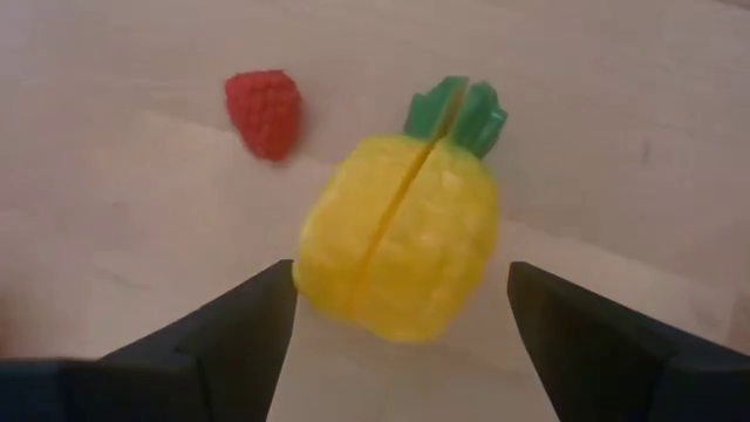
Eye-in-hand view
The horizontal and vertical correction to target the yellow toy pineapple at pixel (396, 251) is 0.5 cm left and 1.7 cm up.
The side-to-side move that centers the gripper on the red raspberry at pixel (263, 114) is 4.4 cm left.
To be aimed dead at the red raspberry at pixel (263, 114), I should move in my camera view up.
